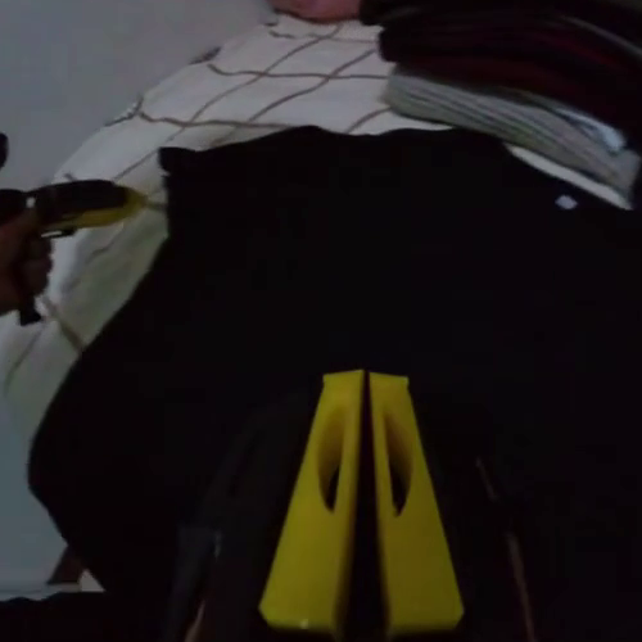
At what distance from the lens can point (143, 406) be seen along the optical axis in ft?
1.31

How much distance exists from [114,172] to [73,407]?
1.987ft

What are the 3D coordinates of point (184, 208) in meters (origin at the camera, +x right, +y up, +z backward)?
(-0.222, 0.191, -0.582)

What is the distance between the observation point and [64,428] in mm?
428

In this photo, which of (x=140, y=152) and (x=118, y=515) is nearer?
(x=118, y=515)

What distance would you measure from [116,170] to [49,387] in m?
0.55

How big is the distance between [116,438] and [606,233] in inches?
25.32

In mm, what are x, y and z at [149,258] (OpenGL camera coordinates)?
(-265, 107, -548)

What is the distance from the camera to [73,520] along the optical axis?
1.153 ft

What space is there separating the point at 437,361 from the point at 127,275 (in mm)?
482

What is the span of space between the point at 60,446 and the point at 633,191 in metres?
0.84

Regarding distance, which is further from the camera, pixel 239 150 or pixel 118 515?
pixel 239 150

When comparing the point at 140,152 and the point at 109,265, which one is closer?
the point at 109,265

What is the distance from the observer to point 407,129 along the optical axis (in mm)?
553

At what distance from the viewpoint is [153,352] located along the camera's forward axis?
17.23 inches

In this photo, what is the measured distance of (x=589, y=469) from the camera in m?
0.23

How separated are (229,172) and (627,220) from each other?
0.59m

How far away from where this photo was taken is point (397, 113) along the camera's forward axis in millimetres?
612

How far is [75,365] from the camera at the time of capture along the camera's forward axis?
485 millimetres

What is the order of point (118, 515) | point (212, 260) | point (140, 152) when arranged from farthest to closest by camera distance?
1. point (140, 152)
2. point (212, 260)
3. point (118, 515)

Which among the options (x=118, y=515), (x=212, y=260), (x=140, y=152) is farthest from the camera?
(x=140, y=152)

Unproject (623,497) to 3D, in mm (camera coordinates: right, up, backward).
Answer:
(258, -133, -213)

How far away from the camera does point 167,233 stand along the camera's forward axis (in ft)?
1.86
